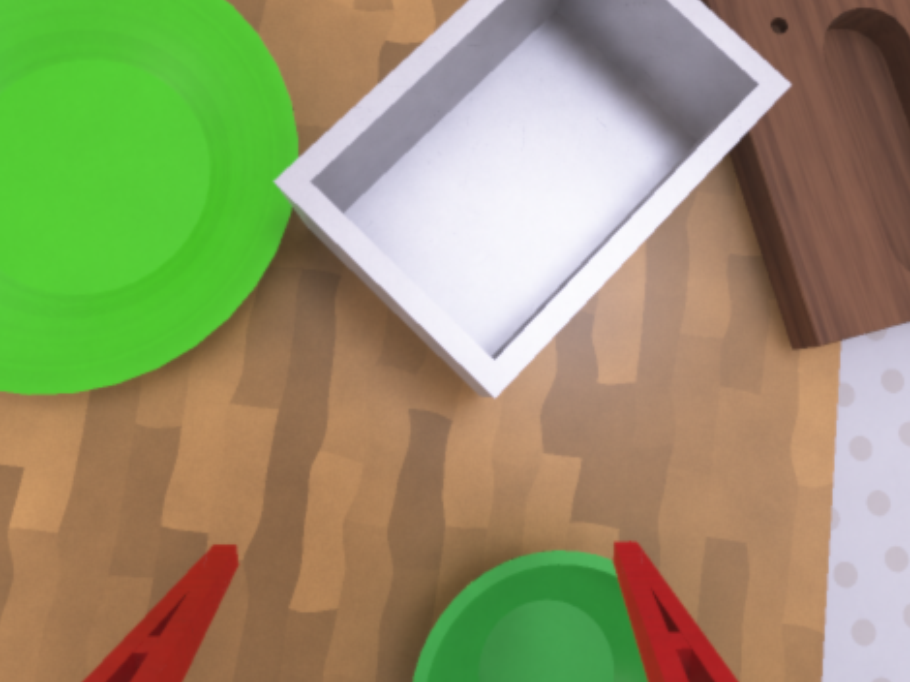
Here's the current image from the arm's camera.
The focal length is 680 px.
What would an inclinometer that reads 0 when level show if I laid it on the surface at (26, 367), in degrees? 25 deg
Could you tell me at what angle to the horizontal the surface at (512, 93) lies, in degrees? 0 deg
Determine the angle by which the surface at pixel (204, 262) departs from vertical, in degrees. 63 deg
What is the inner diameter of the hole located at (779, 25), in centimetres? 0.6 cm
